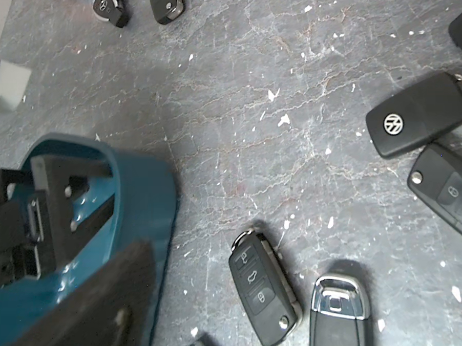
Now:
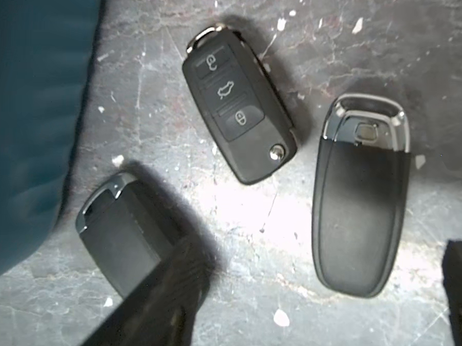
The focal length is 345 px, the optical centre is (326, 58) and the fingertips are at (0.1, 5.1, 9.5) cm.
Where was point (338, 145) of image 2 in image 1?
[320, 316]
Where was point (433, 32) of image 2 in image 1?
[375, 224]
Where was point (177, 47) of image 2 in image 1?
[228, 244]
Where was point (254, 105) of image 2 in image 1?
[269, 287]
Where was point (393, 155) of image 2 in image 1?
[354, 322]
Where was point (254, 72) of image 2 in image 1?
[269, 262]
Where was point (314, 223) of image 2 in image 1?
out of view
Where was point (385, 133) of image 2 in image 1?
[348, 304]
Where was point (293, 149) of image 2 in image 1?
[294, 319]
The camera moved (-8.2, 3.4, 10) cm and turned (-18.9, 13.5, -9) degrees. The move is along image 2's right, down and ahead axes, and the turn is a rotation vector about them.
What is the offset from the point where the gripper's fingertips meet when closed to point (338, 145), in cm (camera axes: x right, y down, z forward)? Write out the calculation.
Same point in image 1: (320, 316)
Lens distortion: small
With the camera's turn undone = (320, 316) rotated by (18.9, -13.5, 9) degrees = (216, 167)
Parallax in x = 216 - 338 = -122 px
Pixels from centre = 216 - 326 = -110 px
Depth = (focal length * move right - pixels from centre * move ahead) / parallax = (345 * (-8.2) - (-110) * 10) / (-122) = (-2829 - (-1100)) / (-122) = -1729 / (-122) = 14.2 cm
Right of the camera ≈ 0.5 cm
Down from the camera ≈ 3.3 cm
From the fingertips = (right, down, depth) - fingertips = (0.5, 3.3, 14.2) - (0.1, 5.1, 9.5) = (0.4, -1.8, 4.7) cm
Between the fingers? no
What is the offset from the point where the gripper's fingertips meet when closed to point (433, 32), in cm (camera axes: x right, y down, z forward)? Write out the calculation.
Same point in image 1: (375, 224)
Lens distortion: small
With the camera's turn undone = (375, 224) rotated by (18.9, -13.5, 9) degrees = (276, 98)
Parallax in x = 276 - 433 = -157 px
Pixels from centre = 276 - 326 = -50 px
Depth = (focal length * move right - pixels from centre * move ahead) / parallax = (345 * (-8.2) - (-50) * 10) / (-157) = (-2829 - (-500)) / (-157) = -2329 / (-157) = 14.8 cm
Right of the camera = (x - centre x) * depth / focal length = (433 - 326) * 14.8 / 345 = 4.6 cm
Down from the camera = (y - centre y) * depth / focal length = (32 - 58) * 14.8 / 345 = -1.1 cm
From the fingertips = (right, down, depth) - fingertips = (4.6, -1.1, 14.8) - (0.1, 5.1, 9.5) = (4.5, -6.2, 5.3) cm
Between the fingers? no
